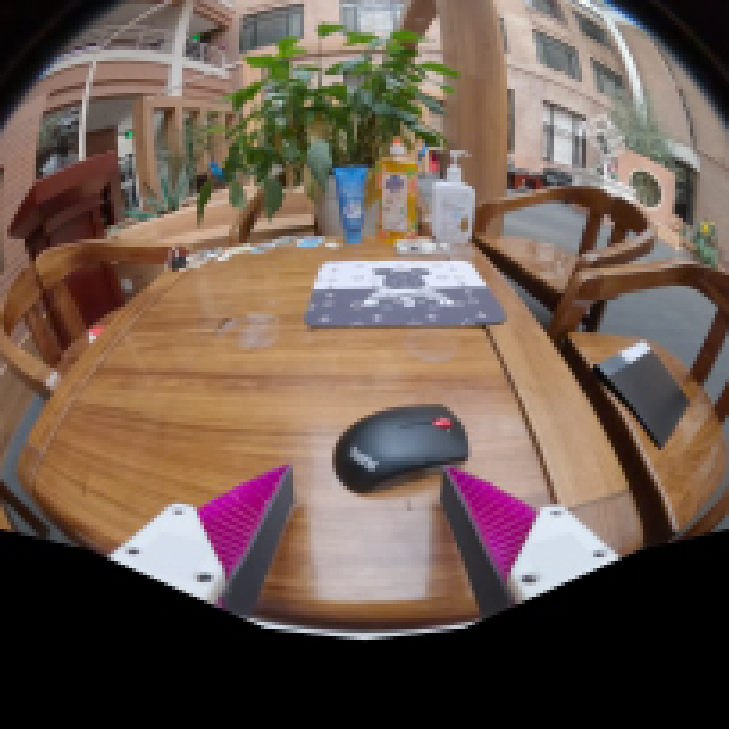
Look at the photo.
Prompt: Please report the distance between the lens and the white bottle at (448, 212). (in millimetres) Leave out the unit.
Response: 557

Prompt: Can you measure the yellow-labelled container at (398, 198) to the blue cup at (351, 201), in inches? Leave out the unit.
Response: 3.7

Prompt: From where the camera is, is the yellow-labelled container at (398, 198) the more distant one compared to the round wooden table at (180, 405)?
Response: Yep.

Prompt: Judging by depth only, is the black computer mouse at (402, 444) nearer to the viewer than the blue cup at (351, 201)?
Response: Yep.

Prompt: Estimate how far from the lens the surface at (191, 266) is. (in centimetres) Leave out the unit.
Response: 57.4

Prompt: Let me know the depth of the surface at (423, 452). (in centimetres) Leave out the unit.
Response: 20.2

